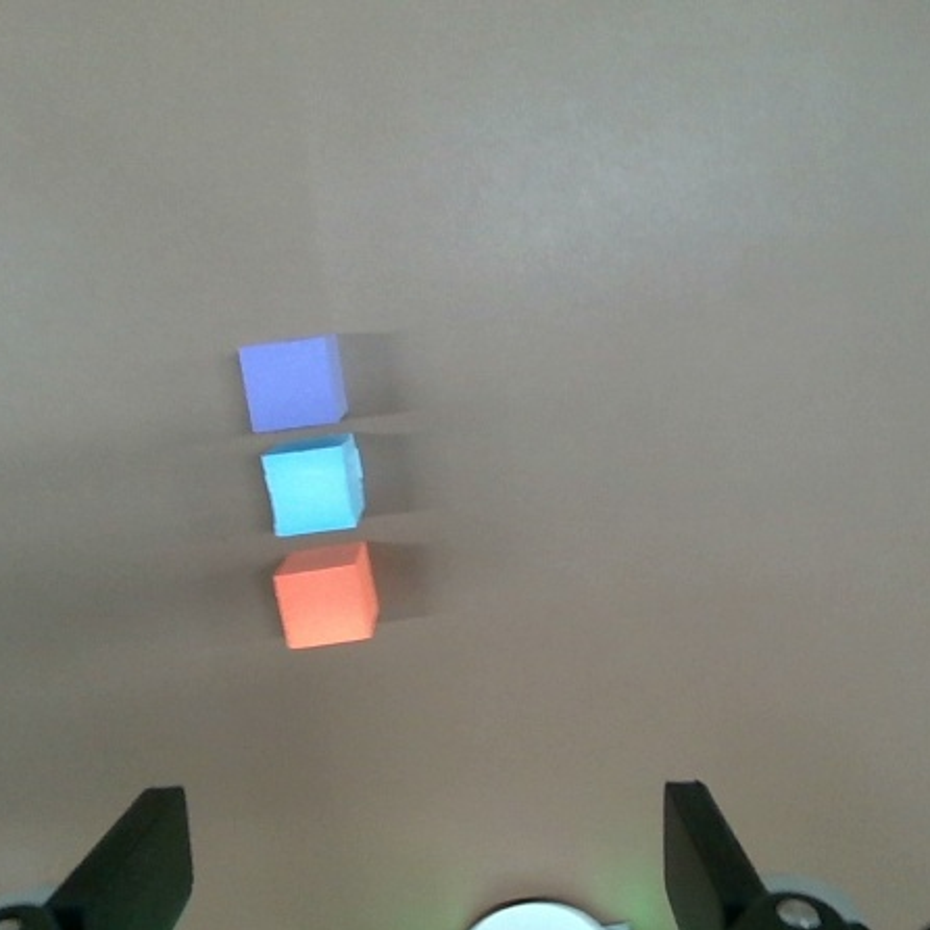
Question: Trimming the image upward from its lower edge, which of the blue block at 292,376 or the orange block at 324,584 is the first to be trimmed off?
(A) the orange block (B) the blue block
Answer: A

Question: Suppose the photo fades out column by column, beginning on the left. Is the orange block at 324,584 gone before the middle of the picture?
(A) yes (B) no
Answer: A

